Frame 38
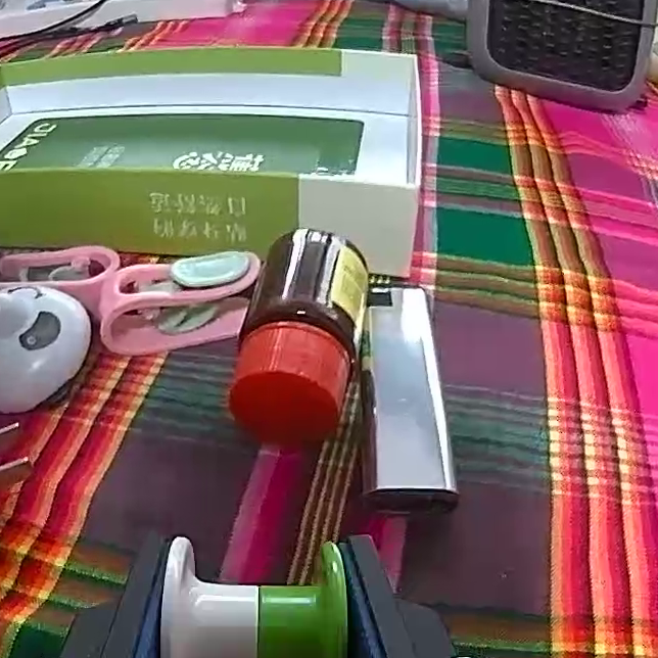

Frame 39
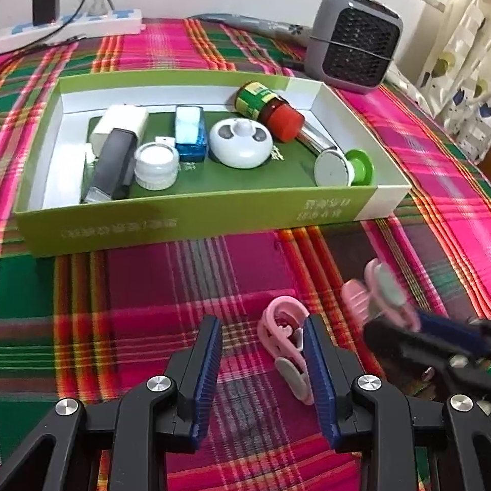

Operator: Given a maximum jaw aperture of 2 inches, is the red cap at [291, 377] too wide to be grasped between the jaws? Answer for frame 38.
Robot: nope
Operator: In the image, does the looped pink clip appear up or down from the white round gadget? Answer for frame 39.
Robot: down
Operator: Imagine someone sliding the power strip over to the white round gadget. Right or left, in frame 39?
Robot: right
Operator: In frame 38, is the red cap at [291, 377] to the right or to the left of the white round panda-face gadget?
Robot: right
